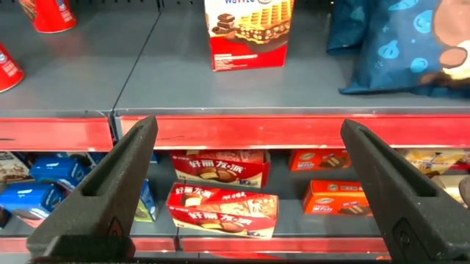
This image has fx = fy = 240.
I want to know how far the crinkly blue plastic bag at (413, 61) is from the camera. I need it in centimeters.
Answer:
24.2 centimeters
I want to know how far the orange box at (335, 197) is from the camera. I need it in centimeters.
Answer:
56.0 centimeters
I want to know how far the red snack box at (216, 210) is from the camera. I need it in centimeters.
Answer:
51.8 centimeters
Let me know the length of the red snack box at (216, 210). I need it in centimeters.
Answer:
24.2 centimeters
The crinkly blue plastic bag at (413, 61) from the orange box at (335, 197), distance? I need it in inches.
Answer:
15.5 inches
